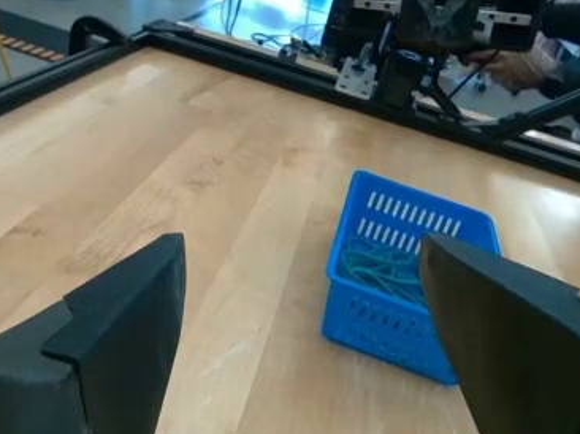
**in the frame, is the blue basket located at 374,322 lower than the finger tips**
Yes

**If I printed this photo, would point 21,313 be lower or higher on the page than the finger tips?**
Lower

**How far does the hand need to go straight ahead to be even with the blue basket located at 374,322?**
15.6 centimetres

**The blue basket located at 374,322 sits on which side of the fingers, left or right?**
Right

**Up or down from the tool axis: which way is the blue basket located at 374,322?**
Down

